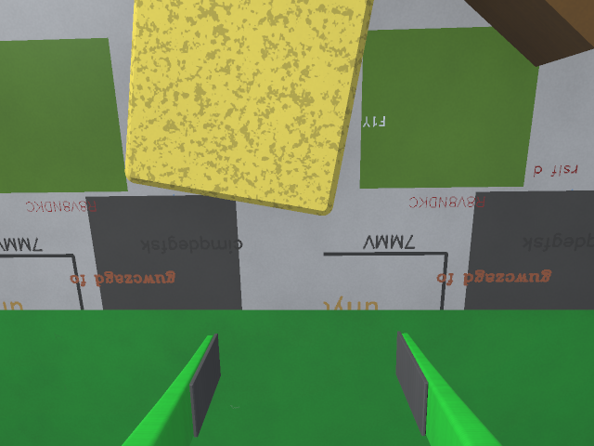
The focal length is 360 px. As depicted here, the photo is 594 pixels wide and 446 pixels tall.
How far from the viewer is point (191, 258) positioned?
144mm

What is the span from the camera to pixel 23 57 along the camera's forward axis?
12.8 cm

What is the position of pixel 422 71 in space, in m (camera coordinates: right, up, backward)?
(0.044, 0.053, -0.125)

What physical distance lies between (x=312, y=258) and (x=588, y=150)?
109mm

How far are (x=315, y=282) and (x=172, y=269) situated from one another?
0.059 meters

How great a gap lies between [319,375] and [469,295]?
0.235 feet

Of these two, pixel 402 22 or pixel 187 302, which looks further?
pixel 187 302

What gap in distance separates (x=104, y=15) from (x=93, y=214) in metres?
0.072

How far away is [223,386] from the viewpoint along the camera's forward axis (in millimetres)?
160

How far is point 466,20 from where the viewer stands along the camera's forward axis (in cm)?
12.1

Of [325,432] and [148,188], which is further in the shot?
[325,432]

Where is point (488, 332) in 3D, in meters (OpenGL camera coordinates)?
(0.080, -0.046, -0.149)

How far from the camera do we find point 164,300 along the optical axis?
14.9 cm

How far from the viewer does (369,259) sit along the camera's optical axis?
5.58 inches

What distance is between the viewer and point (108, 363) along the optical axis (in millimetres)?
159

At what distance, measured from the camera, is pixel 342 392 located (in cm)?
15.8

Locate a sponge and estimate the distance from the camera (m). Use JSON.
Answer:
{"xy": [244, 98], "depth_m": 0.101}

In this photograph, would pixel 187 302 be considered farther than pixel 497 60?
Yes
